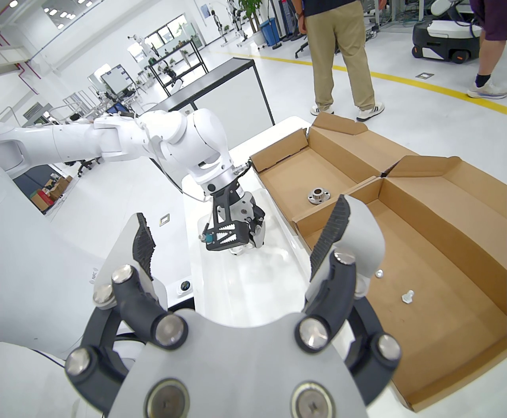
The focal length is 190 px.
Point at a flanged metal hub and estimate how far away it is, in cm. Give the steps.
Location: (317, 195)
Endpoints: (309, 200), (327, 190)
Size in pixels = √((327 - 309)² + (200 - 190)²) = 21 px
Real size ≈ 5.4 cm
Depth = focal length × real size / size in pixels = 190 × 5.4 / 21 = 48.9 cm
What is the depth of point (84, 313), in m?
0.363
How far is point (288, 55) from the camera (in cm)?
354.3
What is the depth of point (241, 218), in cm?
37.5
